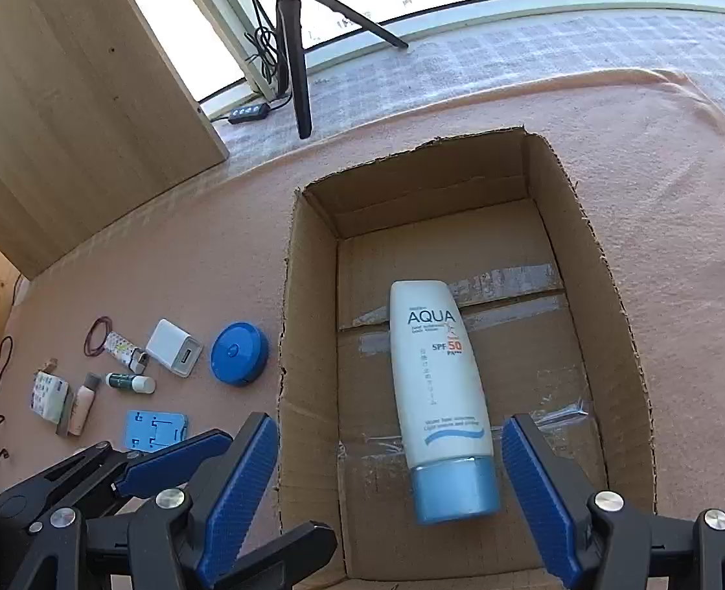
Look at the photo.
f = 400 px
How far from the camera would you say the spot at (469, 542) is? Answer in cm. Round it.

roughly 18 cm

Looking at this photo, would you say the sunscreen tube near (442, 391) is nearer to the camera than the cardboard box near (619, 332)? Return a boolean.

false

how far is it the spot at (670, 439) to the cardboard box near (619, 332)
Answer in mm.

roughly 85 mm

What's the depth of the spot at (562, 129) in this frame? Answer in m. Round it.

roughly 0.29 m

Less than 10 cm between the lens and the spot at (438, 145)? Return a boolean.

false

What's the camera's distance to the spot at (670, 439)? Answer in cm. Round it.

roughly 17 cm

